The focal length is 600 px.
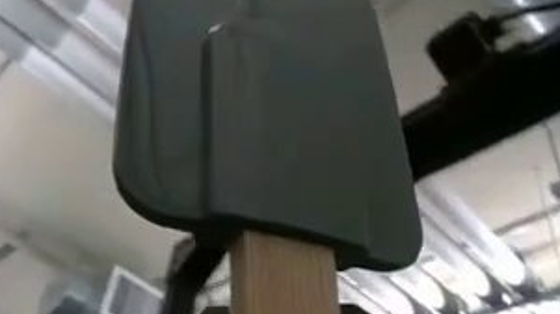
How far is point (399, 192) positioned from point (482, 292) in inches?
90.27

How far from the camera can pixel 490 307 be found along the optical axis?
7.421ft

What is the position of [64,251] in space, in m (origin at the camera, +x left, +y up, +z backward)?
(1.125, -0.491, -3.040)

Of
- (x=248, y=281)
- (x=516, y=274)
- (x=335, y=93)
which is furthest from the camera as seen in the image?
(x=516, y=274)

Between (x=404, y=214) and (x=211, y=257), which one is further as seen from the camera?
(x=211, y=257)

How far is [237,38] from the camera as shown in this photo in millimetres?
125

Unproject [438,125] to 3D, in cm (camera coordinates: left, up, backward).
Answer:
(-14.5, 2.8, -57.5)

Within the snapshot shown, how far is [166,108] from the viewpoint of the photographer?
0.11 meters

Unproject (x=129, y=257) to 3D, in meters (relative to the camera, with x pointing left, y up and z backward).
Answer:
(0.781, -0.518, -3.040)

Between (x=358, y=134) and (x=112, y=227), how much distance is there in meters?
2.90

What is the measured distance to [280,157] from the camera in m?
0.11

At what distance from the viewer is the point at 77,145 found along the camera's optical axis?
253.2cm

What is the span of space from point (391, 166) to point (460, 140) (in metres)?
0.47

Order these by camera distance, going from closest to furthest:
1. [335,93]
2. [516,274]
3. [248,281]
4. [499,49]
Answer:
[248,281] < [335,93] < [499,49] < [516,274]

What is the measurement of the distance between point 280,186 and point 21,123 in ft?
8.54

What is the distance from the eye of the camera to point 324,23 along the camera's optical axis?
0.453 ft

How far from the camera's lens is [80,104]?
169.6 cm

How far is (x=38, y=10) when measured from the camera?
1.52 metres

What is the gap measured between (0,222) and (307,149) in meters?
3.14

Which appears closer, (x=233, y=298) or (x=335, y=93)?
(x=233, y=298)

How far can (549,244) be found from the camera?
253.9 centimetres

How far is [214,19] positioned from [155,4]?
0.041ft

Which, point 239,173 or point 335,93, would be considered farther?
point 335,93
